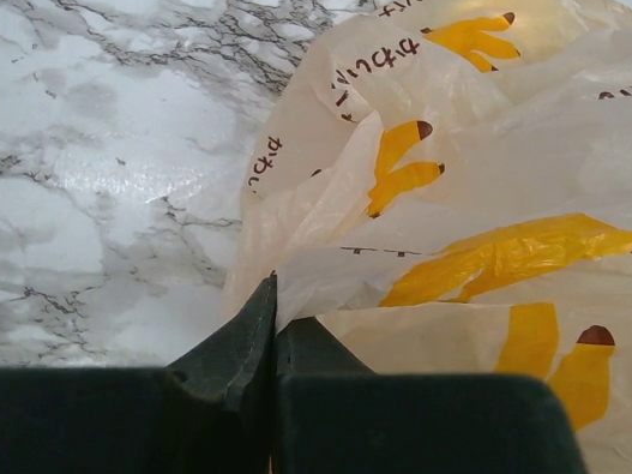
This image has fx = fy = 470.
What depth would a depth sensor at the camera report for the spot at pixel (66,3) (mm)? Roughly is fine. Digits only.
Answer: 263
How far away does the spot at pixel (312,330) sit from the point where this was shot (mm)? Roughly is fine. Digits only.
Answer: 101
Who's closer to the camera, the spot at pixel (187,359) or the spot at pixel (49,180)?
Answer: spot at pixel (187,359)
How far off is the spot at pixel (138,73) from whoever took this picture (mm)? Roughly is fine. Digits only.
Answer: 273
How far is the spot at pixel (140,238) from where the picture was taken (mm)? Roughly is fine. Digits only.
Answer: 273
